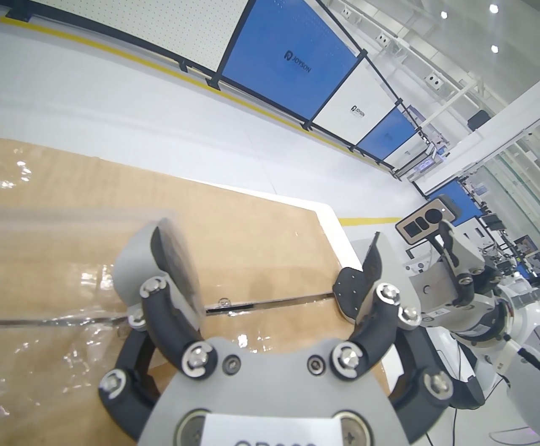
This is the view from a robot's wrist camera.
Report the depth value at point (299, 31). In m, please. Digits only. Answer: 1.90
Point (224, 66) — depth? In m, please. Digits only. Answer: 1.96
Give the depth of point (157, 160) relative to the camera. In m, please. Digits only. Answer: 1.15
